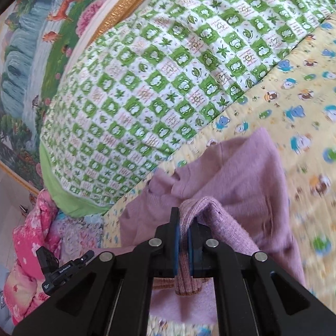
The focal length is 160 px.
**How much distance lies between the spot at pixel (150, 189) and the spot at pixel (189, 106), point to point (mm)? Number only.**
225

**How far into the scene is the spot at pixel (164, 43), counting from the camera (mm)? Number only.**
264

**Range to the spot at pixel (169, 261) (mm)? Number only.**
70

**I'd like to know the distance between the spot at pixel (74, 196) and the spot at pixel (169, 261). Measure in mm. Number only.**
672

**Tell me the distance from the camera to the spot at pixel (150, 189). Measure in mm. Number only.**
404

**In this picture, how far from the camera is the spot at pixel (127, 136) (mm)? Number only.**
406

**600 millimeters — is the spot at pixel (189, 106) closer than that to the camera? Write 1 for yes and 0 for no.**
1

**Depth to the spot at pixel (71, 161), please. Measure in mm. Number only.**
482

